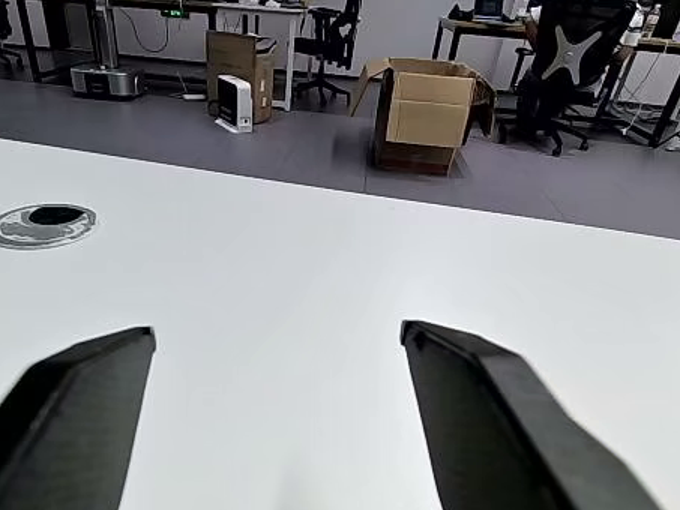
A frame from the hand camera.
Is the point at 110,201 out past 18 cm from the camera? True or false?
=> true
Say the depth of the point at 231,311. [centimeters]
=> Its depth is about 24.5 cm.
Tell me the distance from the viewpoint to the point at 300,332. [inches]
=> Its depth is about 9.3 in.
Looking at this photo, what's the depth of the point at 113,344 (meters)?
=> About 0.081 m.
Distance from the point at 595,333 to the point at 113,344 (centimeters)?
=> My estimate is 26.7 cm.
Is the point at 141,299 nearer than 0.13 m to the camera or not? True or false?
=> false
